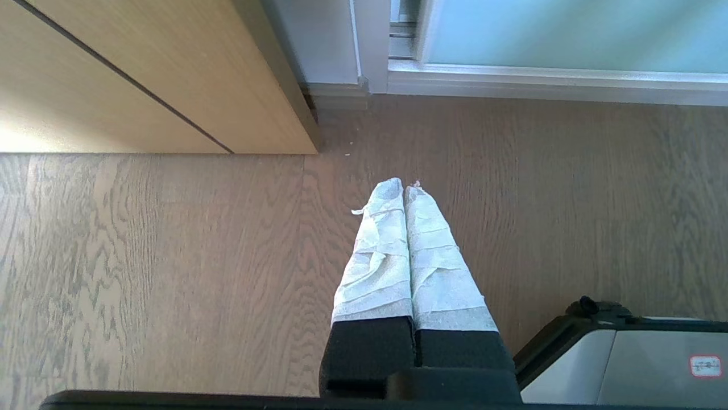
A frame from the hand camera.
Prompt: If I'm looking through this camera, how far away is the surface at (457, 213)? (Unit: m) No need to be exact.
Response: 0.66m

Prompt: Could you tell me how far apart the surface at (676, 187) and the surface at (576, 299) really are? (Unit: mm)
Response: 275mm

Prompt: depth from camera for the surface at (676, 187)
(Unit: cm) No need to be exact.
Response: 66cm

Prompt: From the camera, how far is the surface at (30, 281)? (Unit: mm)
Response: 654mm

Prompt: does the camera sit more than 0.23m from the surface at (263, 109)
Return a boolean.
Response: true

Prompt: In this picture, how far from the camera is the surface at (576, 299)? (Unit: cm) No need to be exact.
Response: 64cm

